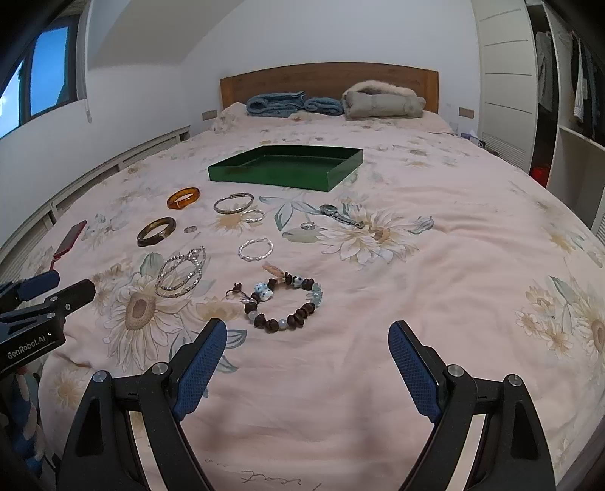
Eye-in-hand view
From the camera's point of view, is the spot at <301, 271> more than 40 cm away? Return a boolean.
False
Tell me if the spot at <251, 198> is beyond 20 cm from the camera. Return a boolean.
True
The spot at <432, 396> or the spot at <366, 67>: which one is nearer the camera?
The spot at <432, 396>.
